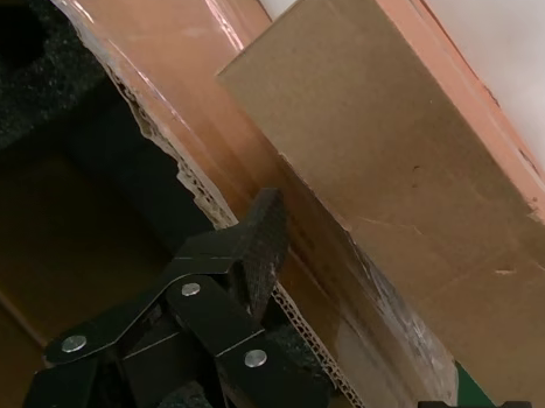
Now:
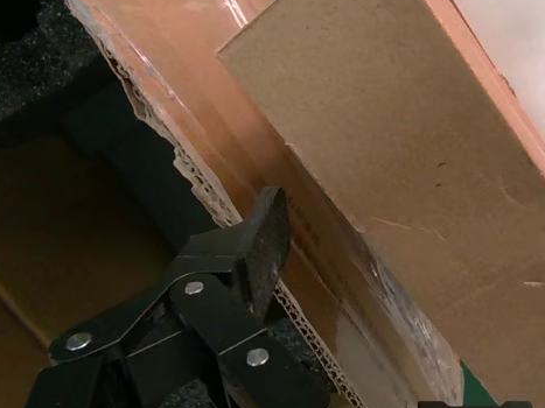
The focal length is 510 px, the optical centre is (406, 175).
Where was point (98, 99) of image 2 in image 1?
[101, 120]
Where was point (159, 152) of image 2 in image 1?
[161, 170]
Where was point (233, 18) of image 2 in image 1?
[229, 40]
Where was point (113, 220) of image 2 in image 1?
[118, 237]
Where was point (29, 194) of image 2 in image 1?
[37, 214]
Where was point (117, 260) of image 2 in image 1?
[122, 276]
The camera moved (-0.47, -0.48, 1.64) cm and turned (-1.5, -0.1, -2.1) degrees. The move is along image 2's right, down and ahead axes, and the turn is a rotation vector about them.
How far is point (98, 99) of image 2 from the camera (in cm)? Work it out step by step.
In image 1: (101, 120)
Lens distortion: small
Without the rotation = (101, 120) rotated by (1.5, 0.1, 2.1) degrees = (104, 95)
Disparity in x = 104 - 98 = 6 px, too small to triangulate
Estimated depth ≈ 39.7 cm
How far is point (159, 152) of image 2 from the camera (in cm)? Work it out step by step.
In image 1: (161, 170)
Lens distortion: small
Without the rotation = (161, 170) rotated by (1.5, 0.1, 2.1) degrees = (162, 148)
Disparity in y = 148 - 152 = -4 px, too small to triangulate
Estimated depth ≈ 43.6 cm
